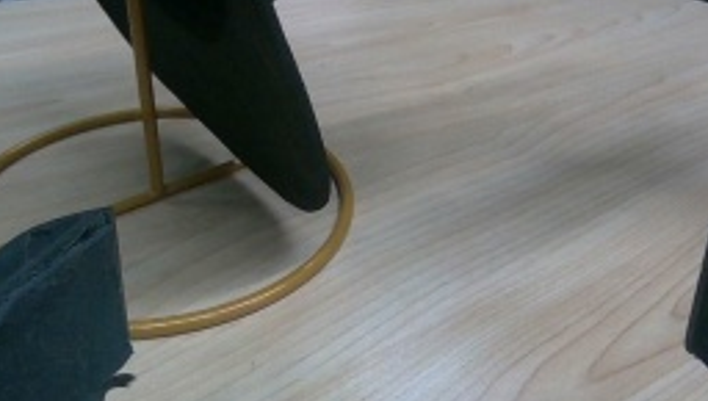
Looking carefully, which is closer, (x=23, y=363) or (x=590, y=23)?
(x=23, y=363)

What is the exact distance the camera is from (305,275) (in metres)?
0.213

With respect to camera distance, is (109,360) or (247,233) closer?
(109,360)

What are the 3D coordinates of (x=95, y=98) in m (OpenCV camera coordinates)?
(-0.141, -0.056, 0.328)

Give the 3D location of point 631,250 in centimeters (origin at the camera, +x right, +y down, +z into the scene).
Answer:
(11.2, 2.0, 24.0)

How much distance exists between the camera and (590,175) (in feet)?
0.947

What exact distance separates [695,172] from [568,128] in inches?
2.61

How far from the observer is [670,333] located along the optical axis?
0.667 ft

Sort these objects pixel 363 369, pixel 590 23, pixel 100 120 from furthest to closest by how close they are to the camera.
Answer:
pixel 590 23
pixel 100 120
pixel 363 369

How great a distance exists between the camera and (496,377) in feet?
0.600

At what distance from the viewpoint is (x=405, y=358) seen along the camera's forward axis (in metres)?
0.187

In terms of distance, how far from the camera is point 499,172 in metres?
0.285

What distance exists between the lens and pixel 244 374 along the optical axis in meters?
0.178

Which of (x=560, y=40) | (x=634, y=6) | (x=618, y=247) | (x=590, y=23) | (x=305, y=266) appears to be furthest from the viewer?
(x=634, y=6)

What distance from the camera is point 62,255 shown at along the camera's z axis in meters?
0.078

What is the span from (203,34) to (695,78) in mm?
351

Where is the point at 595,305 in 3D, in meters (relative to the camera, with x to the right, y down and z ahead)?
(0.086, 0.037, 0.212)

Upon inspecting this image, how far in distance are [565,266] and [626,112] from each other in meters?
0.164

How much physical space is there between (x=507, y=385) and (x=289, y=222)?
106 mm

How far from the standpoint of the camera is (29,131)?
0.293 meters

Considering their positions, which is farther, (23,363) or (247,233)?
(247,233)

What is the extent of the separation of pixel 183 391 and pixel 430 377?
7.3cm

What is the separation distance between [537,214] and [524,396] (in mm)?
101
